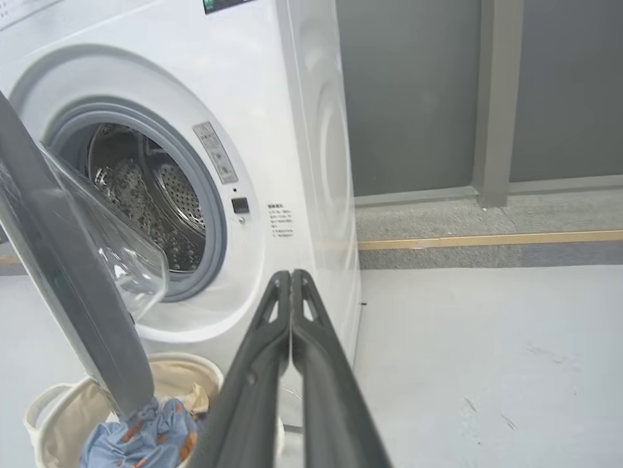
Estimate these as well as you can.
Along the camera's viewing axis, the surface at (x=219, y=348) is 56 cm out.
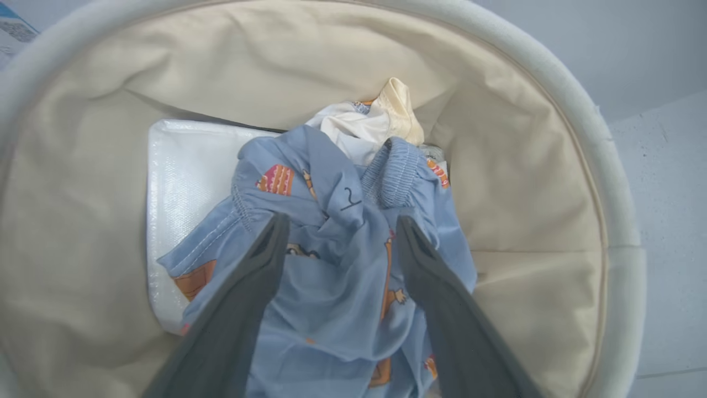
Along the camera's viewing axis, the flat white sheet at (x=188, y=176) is 22 cm out.
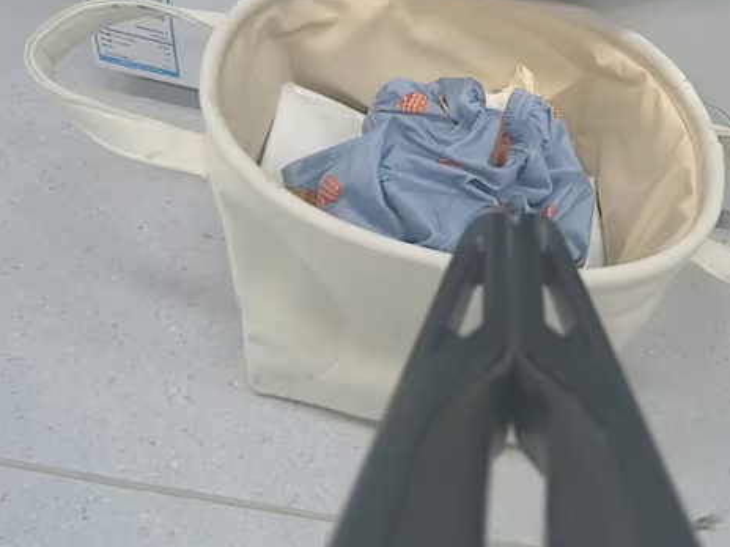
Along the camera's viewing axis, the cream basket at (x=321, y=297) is 46 cm out.
